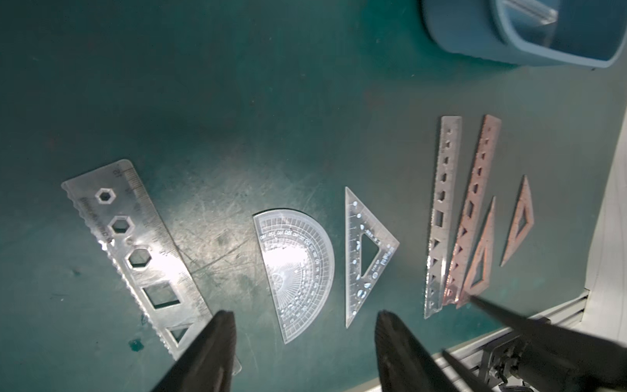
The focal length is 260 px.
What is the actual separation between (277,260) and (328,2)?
0.563ft

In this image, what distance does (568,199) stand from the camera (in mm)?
441

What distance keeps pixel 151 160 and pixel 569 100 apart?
0.520 metres

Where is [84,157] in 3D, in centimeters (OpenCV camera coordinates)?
(-11.4, -1.8, 12.5)

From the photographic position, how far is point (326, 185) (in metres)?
0.199

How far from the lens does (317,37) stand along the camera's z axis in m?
0.170

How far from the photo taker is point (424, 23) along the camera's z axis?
213 mm

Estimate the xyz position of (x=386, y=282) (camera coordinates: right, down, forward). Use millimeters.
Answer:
(70, 78, 258)

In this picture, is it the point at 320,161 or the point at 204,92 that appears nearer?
the point at 204,92

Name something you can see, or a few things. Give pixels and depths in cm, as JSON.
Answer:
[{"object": "protractor", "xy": [297, 270], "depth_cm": 20.3}, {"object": "wide stencil ruler", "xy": [141, 245], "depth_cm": 14.6}]

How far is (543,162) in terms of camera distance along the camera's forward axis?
370 millimetres

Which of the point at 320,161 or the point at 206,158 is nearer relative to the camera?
the point at 206,158

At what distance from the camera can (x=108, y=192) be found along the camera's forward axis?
0.133 meters

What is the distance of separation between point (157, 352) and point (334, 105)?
192mm

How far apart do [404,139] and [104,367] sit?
0.257 metres

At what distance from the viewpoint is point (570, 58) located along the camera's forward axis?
199mm

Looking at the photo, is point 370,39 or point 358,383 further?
point 358,383

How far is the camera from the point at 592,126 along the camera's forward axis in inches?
16.92
